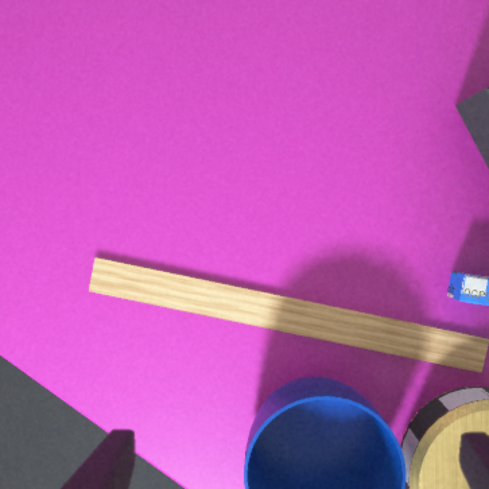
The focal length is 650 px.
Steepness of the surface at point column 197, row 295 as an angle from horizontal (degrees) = 0
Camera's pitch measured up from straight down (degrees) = 3
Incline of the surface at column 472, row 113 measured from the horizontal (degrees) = 90
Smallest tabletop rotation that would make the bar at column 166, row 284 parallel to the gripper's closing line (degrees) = 11
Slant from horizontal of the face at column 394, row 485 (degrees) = 89
